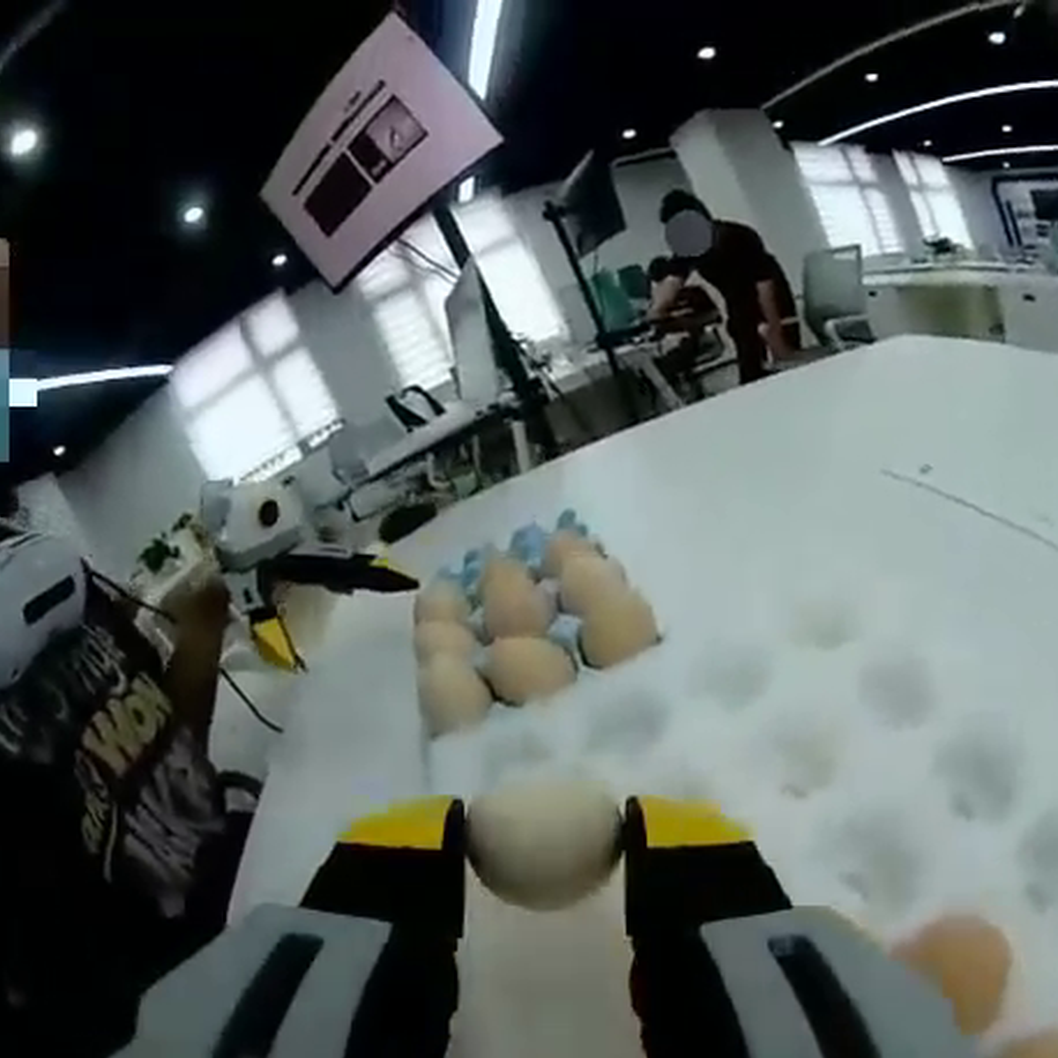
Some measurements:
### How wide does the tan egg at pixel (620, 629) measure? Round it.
Around 0.04 m

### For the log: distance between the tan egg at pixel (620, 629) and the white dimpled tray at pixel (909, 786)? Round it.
Around 0.16 m

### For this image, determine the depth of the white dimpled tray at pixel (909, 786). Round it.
Around 0.13 m

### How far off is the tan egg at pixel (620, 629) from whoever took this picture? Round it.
Around 0.25 m

